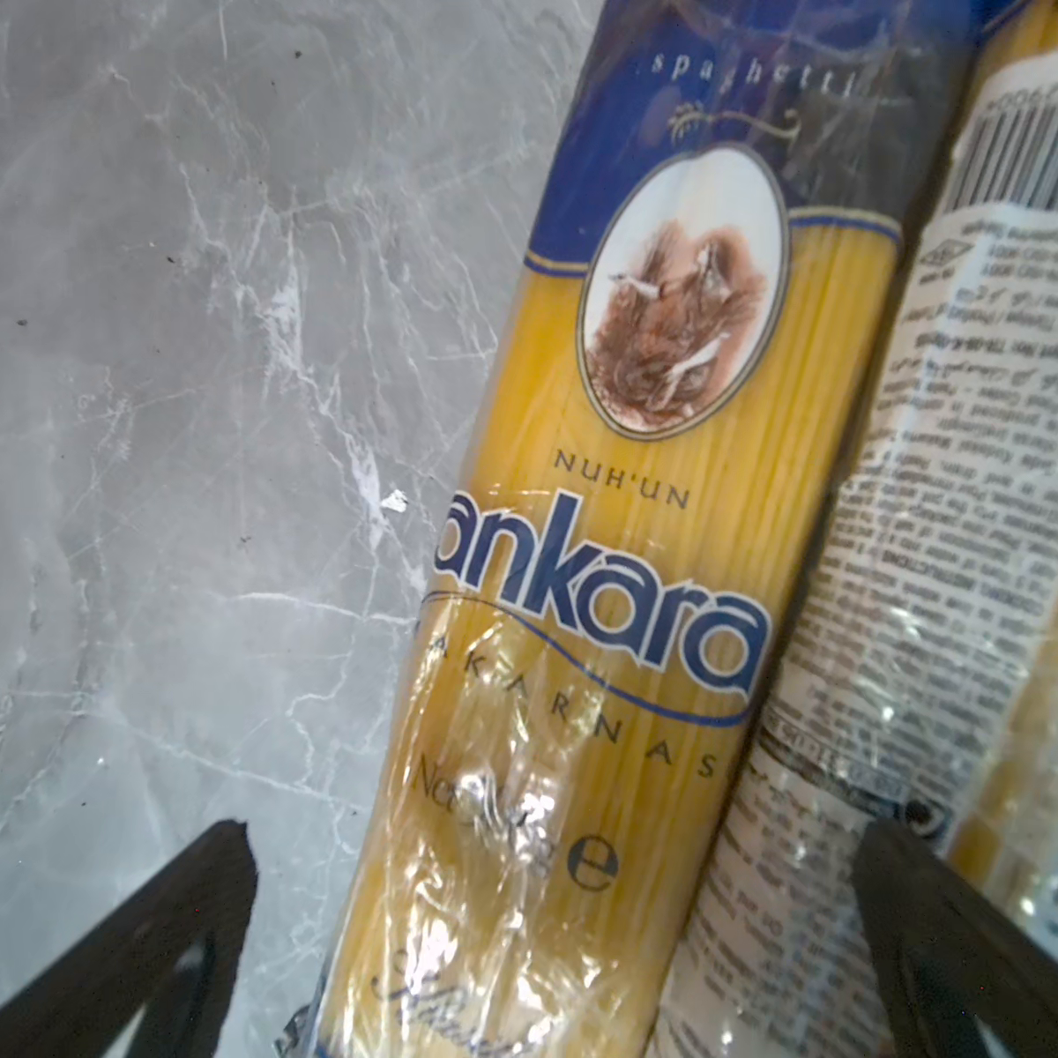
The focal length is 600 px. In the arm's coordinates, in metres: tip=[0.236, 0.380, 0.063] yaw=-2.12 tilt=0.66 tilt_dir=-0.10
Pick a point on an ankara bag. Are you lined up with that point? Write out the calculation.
Ankara bag: pixel (606, 548)
Going straight down, the gripper lands at: (584, 812)
Gap right in the image ≈ 0.005 m
Gap up in the image ≈ 0.046 m
Image right, in the arm's axes = (cos(yaw), sin(yaw)) = (cos(-2.12), sin(-2.12)) = (-0.522, -0.853)
Image up, in the arm's axes = (-sin(yaw), cos(yaw)) = (0.853, -0.522)
Move = gap right × image right + gap up × image up = 0.005 × (-0.522, -0.853) + 0.046 × (0.853, -0.522) = (0.037, -0.028) m
Goal = tip + move = (0.236, 0.380) + (0.037, -0.028) = (0.273, 0.352) m
Distance to move = √(0.037² + (-0.028)²) = 0.046 m
Lined up (within 0.02 m)? 0.046 ≥ 0.02, so no
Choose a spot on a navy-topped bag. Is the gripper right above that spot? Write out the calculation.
Navy-topped bag: pixel (1020, 412)
Going straight down, the gripper lands at: (584, 812)
Gap right in the image ≈ 0.073 m
Gap up in the image ≈ 0.065 m
Image right, in the arm's axes = (cos(yaw), sin(yaw)) = (cos(-2.12), sin(-2.12)) = (-0.522, -0.853)
Image up, in the arm's axes = (-sin(yaw), cos(yaw)) = (0.853, -0.522)
Move = gap right × image right + gap up × image up = 0.073 × (-0.522, -0.853) + 0.065 × (0.853, -0.522) = (0.017, -0.096) m
Goal = tip + move = (0.236, 0.380) + (0.017, -0.096) = (0.253, 0.284) m
Distance to move = √(0.017² + (-0.096)²) = 0.097 m
Lined up (within 0.02 m)? 0.097 ≥ 0.02, so no
